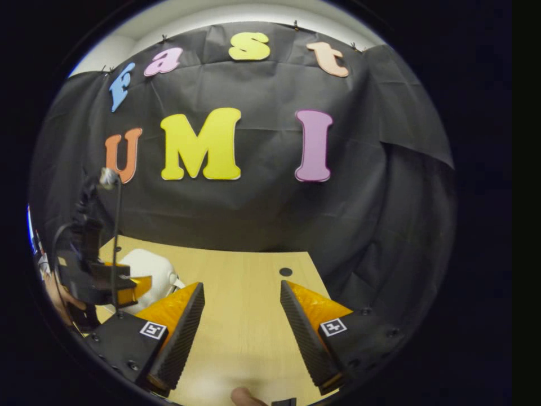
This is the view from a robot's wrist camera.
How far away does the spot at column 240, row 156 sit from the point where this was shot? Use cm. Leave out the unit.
67
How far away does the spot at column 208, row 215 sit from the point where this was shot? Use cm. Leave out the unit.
73
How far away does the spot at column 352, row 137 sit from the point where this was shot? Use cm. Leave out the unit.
70
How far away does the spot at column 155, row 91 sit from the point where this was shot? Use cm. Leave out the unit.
56
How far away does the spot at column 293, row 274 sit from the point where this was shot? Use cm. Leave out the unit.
65
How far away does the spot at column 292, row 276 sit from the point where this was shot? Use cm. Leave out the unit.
65
